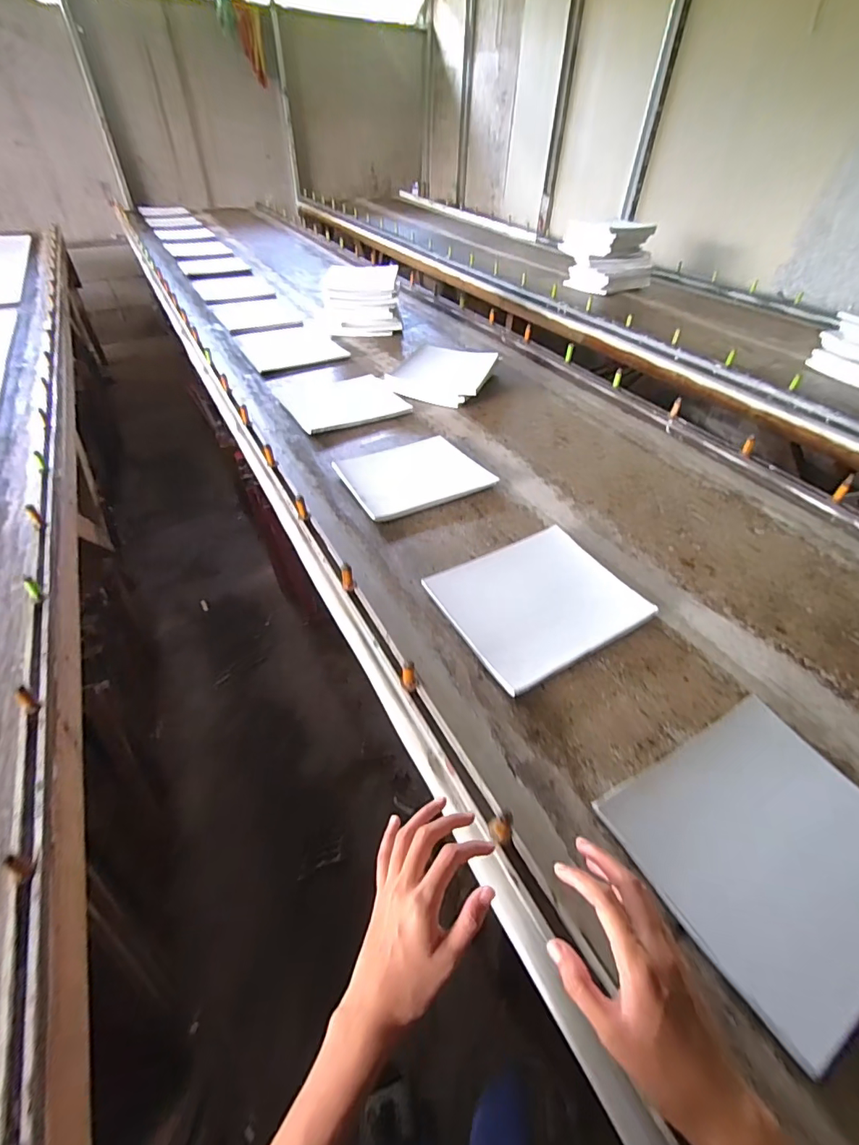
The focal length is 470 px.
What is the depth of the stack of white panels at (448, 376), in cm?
126.3
